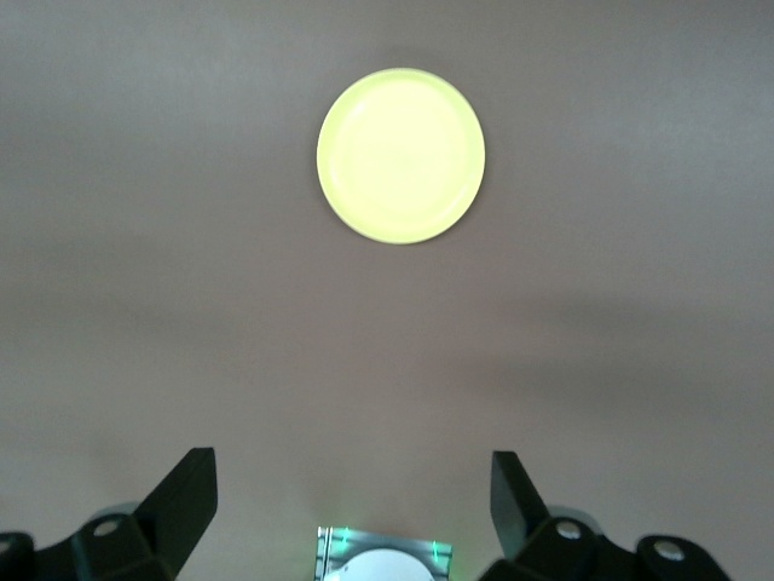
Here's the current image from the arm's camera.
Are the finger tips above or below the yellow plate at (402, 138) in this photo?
In the photo, the finger tips are below the yellow plate at (402, 138).
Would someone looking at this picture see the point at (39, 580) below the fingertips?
Yes.
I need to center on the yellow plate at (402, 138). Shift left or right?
Right.
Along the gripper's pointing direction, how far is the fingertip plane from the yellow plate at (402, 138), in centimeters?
37.7 centimeters in the pointing direction.
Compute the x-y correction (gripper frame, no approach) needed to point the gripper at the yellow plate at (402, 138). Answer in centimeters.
Move 2.8 centimeters to the right and 18.7 centimeters up.
